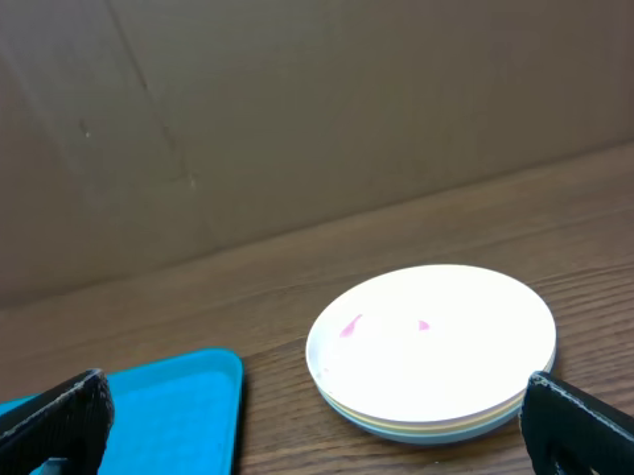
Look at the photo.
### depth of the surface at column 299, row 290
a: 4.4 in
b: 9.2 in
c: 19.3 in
c

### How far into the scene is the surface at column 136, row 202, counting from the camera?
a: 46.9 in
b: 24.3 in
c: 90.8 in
b

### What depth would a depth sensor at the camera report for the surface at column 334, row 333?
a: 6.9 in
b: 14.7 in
b

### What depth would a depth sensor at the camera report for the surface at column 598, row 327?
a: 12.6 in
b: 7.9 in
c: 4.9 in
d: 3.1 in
a

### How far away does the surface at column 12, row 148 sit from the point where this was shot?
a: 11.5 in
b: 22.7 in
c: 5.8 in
b

